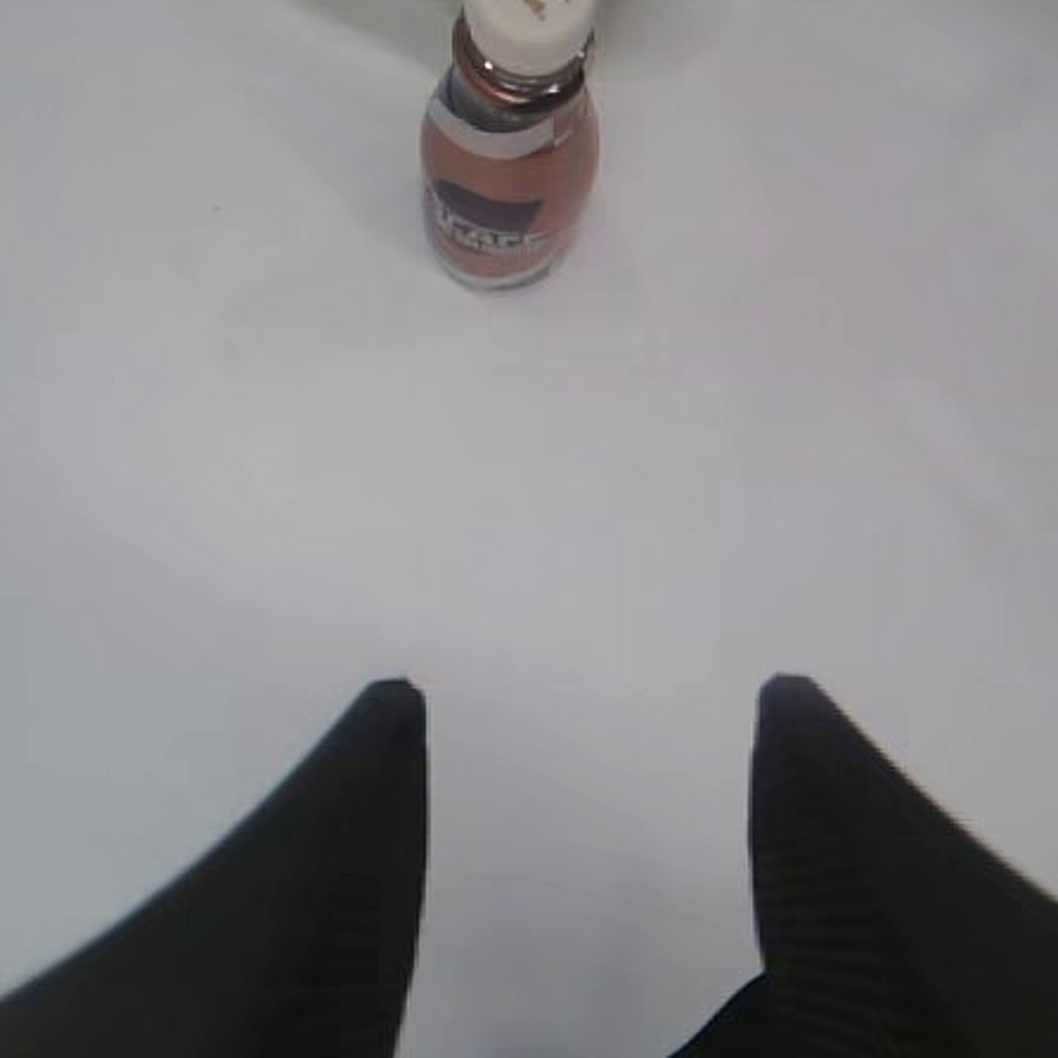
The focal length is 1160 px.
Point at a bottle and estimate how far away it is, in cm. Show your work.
Position in the image: (512, 126)
Edge pixels: (429, 107), (592, 107)
Span in pixels = 592 - 429 = 163 px
Actual span ~ 4.9 cm
Distance = focal length * actual span / span in pixels = 1160 * 4.9 / 163 = 34.9 cm
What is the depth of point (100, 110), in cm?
43.6
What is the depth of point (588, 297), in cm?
44.5
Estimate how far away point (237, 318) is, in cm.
43.0
